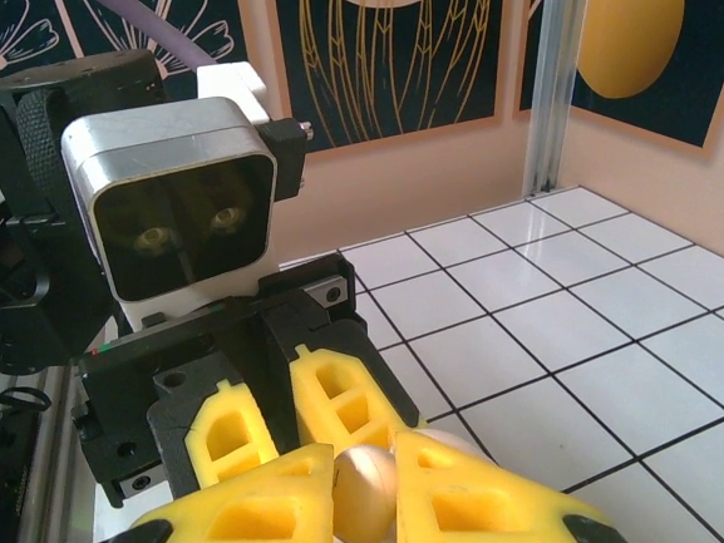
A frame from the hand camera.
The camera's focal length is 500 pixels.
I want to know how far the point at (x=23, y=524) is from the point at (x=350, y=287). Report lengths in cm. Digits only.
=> 35.8
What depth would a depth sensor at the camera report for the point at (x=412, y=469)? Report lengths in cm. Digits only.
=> 7.5
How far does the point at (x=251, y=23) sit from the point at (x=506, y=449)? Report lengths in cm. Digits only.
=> 52.3
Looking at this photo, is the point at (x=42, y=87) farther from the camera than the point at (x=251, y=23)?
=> No.
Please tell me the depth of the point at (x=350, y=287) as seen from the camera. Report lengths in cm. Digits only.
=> 18.3
